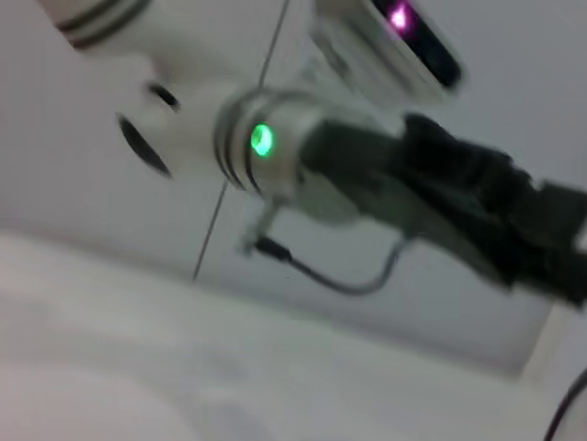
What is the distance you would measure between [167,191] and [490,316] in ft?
1.141

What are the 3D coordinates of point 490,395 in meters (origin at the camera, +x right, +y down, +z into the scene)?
(0.181, 0.161, 0.738)

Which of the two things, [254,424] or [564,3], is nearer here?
[254,424]

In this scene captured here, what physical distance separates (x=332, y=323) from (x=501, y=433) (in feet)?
0.593

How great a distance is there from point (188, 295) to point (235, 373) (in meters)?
0.119

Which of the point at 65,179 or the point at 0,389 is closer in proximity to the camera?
the point at 0,389

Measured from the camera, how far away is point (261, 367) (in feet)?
2.054

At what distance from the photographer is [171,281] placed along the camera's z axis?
71.2 centimetres

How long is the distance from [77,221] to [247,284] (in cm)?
15.9

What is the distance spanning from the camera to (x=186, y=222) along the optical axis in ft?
2.366

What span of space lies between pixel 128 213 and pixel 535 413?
408 mm

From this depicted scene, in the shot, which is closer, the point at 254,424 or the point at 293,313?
the point at 254,424

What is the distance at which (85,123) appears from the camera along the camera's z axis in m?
0.678

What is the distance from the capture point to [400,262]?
773 millimetres

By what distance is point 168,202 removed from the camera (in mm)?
712

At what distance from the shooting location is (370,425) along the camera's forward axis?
60.4 centimetres

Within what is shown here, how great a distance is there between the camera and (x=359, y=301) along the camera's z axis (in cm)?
77.9

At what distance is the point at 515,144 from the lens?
29.81 inches

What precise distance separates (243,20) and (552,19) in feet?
0.917

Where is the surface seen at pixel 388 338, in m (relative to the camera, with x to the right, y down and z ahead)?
(0.093, 0.115, 0.790)

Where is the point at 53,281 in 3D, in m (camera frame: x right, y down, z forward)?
(-0.183, 0.047, 0.638)
